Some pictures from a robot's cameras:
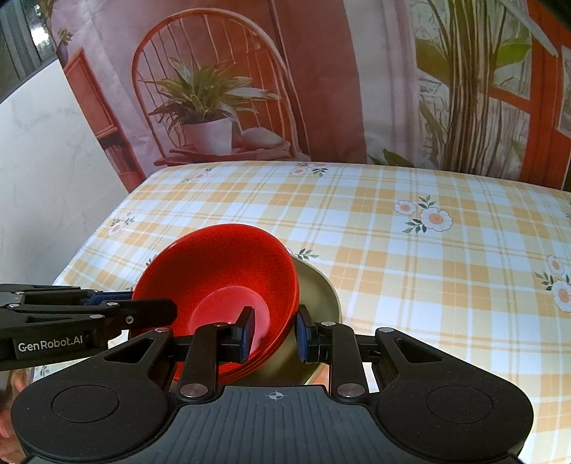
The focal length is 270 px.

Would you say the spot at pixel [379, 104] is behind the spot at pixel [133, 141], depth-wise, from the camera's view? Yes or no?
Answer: No
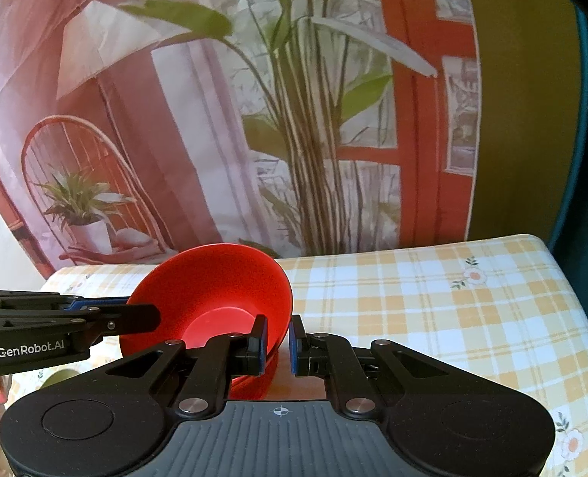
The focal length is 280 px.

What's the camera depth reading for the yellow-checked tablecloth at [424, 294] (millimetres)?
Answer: About 292mm
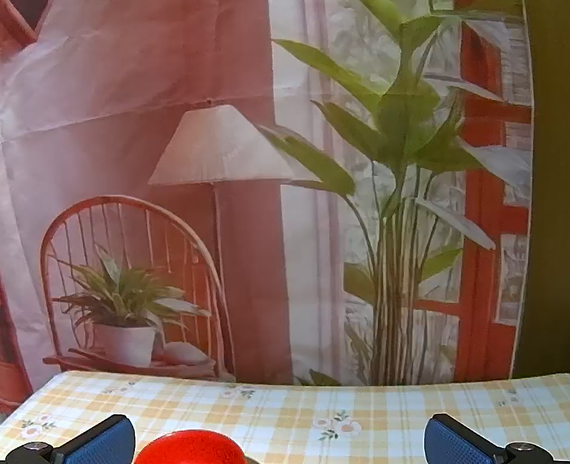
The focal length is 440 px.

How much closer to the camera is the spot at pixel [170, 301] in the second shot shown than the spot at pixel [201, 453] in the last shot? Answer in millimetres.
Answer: 285mm
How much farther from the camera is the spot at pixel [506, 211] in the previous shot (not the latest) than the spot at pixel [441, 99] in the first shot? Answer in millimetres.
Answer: 46mm
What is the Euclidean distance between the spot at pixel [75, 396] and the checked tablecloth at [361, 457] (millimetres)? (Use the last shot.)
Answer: About 526mm
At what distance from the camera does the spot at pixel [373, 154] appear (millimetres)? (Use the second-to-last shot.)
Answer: About 341mm
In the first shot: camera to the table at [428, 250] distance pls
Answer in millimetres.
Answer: About 252mm
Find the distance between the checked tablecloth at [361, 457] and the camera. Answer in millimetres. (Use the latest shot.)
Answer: About 526mm
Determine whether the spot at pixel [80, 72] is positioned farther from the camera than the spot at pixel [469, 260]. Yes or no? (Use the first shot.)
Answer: Yes
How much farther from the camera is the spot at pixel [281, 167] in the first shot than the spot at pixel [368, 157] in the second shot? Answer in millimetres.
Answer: 97mm
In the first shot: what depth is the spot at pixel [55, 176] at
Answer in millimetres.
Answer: About 708mm
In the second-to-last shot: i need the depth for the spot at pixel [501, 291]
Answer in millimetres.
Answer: About 266mm
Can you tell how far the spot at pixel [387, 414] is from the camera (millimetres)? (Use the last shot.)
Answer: About 614mm
